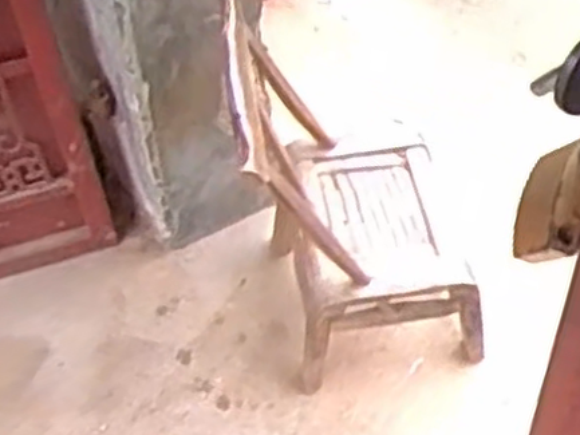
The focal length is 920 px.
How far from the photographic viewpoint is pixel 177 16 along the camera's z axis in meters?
1.614

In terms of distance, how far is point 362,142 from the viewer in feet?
6.979

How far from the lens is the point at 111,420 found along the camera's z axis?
1.741 m

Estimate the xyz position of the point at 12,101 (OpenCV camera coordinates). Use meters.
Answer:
(-0.518, -0.218, 1.755)

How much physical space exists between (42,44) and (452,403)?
39.60 inches

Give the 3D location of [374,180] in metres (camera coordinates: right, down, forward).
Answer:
(0.162, -0.072, 1.763)

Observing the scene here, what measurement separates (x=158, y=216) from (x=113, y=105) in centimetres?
27.0

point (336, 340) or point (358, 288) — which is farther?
point (336, 340)

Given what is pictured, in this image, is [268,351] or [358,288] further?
[268,351]

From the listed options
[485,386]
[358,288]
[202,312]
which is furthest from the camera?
[202,312]

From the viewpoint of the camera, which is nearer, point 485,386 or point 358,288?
point 358,288

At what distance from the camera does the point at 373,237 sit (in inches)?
65.21

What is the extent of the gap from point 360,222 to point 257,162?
453mm

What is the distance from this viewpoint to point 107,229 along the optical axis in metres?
2.027

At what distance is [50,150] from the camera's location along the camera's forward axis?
1.919 meters

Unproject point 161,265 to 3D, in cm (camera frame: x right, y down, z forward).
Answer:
(-27.4, 10.3, 199.3)

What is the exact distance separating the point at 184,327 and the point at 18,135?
499 millimetres

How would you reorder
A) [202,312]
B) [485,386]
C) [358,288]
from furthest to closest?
[202,312] → [485,386] → [358,288]

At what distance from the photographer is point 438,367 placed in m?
1.765

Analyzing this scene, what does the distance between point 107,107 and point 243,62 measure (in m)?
0.483

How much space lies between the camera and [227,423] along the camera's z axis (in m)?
1.721

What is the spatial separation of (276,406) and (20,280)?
2.054 ft

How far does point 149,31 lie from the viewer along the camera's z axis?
161.0 centimetres
